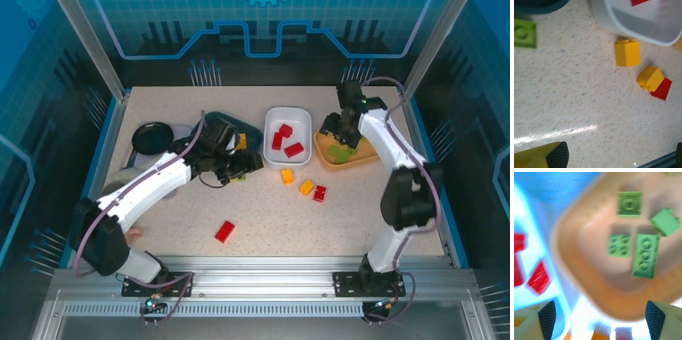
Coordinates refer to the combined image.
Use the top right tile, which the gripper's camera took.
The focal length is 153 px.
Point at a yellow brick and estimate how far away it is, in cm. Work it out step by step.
Location: (627, 53)
Edge pixels: (626, 39), (628, 66)
Span in the image = √((628 - 626)² + (66 - 39)²) = 27 px
True span ≈ 4.3 cm
Distance from the camera = focal length · true span / span in the image = 153 · 4.3 / 27 = 24.4 cm
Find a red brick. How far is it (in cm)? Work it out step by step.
Location: (663, 89)
Edge pixels: (657, 97), (665, 77)
Span in the image = √((665 - 657)² + (97 - 77)²) = 22 px
True span ≈ 4.6 cm
Distance from the camera = focal length · true span / span in the image = 153 · 4.6 / 22 = 32.0 cm
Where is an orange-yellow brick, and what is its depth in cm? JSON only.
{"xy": [651, 77], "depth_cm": 29.1}
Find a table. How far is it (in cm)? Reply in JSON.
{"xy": [573, 102], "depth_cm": 24.5}
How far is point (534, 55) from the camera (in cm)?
20.1
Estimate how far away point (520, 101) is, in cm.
20.2
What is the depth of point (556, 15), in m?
0.205
